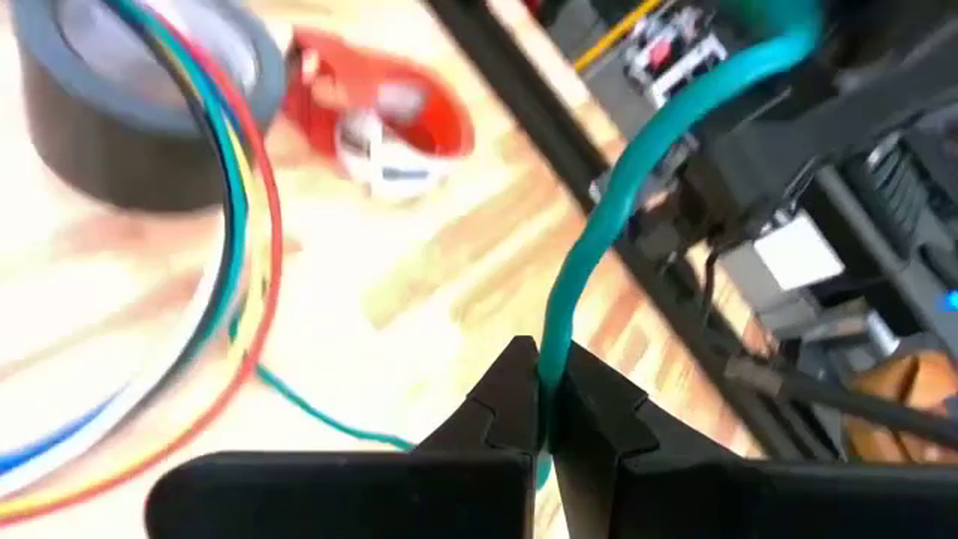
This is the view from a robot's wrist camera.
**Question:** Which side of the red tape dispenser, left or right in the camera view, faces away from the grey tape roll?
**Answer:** right

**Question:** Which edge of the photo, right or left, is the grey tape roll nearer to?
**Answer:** left

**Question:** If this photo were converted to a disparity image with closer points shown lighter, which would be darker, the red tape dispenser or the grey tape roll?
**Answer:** the red tape dispenser

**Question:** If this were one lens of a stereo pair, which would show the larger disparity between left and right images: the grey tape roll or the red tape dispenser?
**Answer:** the grey tape roll

